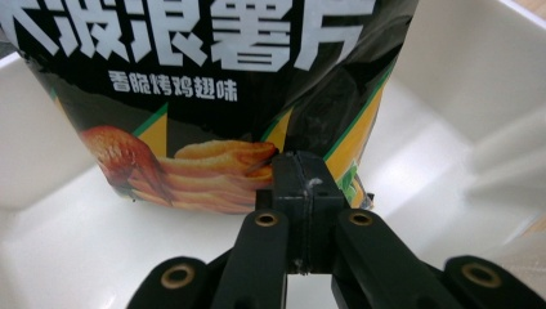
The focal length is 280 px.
What is the distance between the camera and the spot at column 165, row 106? Roughly is fine. Approximately 90 mm.
Estimate how far from the lens the spot at column 107, row 229 is. Roughly is fine. Approximately 172 mm.
What's the distance to the spot at column 294, row 259 from the camera position? Roughly is fine. Approximately 79 mm.
Could you estimate how much farther the spot at column 487, row 211 is from the camera than the spot at column 259, row 236? Roughly is fine. Approximately 104 mm.
The spot at column 165, row 106 and the spot at column 294, row 259: distance? Roughly is fine. Approximately 62 mm.
So how far away from us is the spot at column 300, row 57 in this picture? Roughly is fine. Approximately 78 mm.
Please tell me the depth of the spot at column 74, row 220 as seen from the camera. Roughly is fine. Approximately 174 mm.
